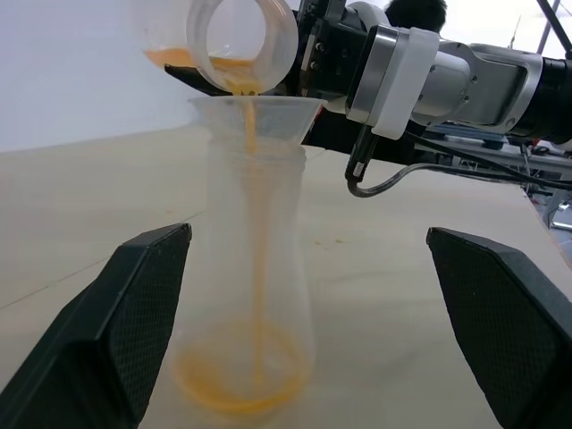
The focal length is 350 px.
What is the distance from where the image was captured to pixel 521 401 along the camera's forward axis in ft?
0.207

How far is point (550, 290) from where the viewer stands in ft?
0.213

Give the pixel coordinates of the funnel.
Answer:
(256,113)

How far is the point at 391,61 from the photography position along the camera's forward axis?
0.569 feet

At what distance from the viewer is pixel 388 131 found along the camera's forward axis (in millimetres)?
185

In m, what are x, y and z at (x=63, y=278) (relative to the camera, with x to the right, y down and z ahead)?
(-0.181, 0.051, 0.285)

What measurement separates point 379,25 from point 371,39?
0.40 inches

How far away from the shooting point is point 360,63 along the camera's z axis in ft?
0.602

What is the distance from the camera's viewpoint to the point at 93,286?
64 mm

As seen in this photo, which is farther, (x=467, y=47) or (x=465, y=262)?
(x=467, y=47)

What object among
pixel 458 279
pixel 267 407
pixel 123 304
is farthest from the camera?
pixel 267 407

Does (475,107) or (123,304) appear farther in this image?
(475,107)

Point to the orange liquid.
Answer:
(253, 178)

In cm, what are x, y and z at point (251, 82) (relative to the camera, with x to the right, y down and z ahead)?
(-1.7, -6.7, 17.8)

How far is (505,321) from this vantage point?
68 mm

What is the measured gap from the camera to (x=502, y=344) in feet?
0.223

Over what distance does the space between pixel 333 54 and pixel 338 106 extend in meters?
0.027

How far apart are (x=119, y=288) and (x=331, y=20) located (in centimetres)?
18.0

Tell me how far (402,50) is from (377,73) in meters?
0.015
